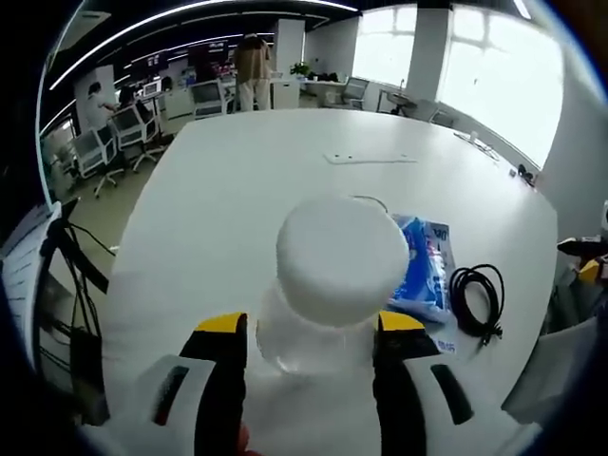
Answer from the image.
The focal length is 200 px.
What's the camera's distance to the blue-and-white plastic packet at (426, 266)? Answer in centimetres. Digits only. 20.1
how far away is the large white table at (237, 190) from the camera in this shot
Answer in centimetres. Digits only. 34.0
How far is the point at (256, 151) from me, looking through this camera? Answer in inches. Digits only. 18.1
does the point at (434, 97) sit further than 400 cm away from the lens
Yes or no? no
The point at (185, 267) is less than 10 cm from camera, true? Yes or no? no
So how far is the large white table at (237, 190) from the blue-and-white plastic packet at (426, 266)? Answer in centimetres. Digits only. 31.8
